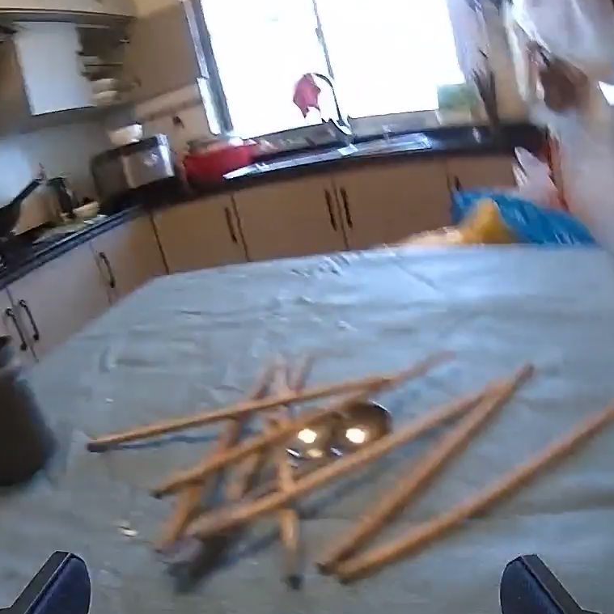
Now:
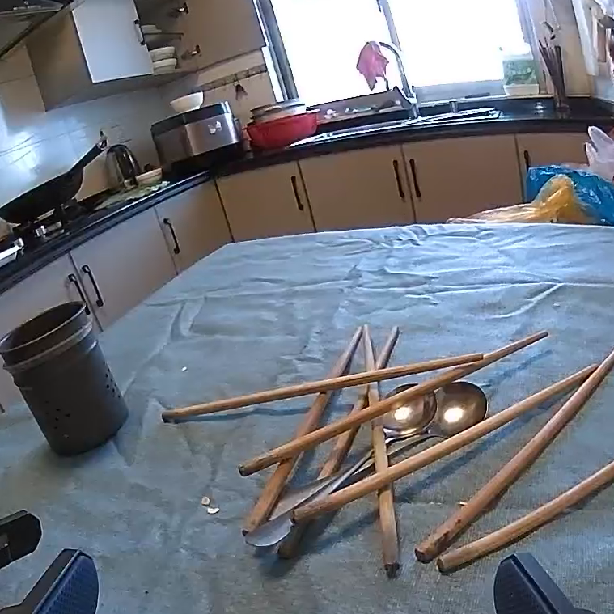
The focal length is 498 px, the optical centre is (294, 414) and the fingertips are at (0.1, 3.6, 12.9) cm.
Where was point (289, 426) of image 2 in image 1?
[203, 451]
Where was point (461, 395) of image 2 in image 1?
[366, 416]
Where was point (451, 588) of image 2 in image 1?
[350, 598]
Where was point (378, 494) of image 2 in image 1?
[282, 512]
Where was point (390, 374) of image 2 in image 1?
[299, 399]
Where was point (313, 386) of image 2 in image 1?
[227, 413]
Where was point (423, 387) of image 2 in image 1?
[329, 410]
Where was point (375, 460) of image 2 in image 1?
[280, 480]
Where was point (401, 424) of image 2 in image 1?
[307, 445]
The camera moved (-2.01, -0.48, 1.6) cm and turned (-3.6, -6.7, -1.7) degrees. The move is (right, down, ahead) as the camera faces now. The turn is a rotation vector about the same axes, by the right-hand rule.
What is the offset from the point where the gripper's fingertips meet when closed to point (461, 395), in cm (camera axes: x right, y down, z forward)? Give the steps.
In image 1: (366, 416)
Lens distortion: too large to triangulate
Estimated depth ≈ 29.2 cm
Right of the camera ≈ 10.2 cm
Down from the camera ≈ -1.1 cm
From the fingertips = (right, down, depth) - fingertips = (10.2, -1.1, 29.2) - (0.1, 3.6, 12.9) = (10.1, -4.7, 16.3) cm
Between the fingers? no
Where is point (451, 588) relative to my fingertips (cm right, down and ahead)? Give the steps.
In image 1: (350, 598)
Lens distortion: too large to triangulate
Estimated depth ≈ 20.1 cm
Right of the camera ≈ 6.9 cm
Down from the camera ≈ 7.6 cm
From the fingertips = (right, down, depth) - fingertips = (6.9, 7.6, 20.1) - (0.1, 3.6, 12.9) = (6.8, 4.0, 7.2) cm
Between the fingers? no
